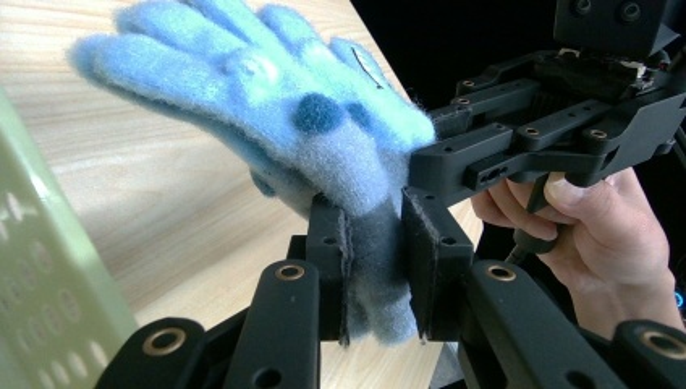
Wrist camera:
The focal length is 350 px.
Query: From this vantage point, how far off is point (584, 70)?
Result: 15.9 cm
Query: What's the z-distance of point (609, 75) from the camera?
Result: 15.3 cm
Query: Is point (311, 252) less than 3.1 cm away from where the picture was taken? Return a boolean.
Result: false
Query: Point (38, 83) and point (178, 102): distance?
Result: 15.1 cm
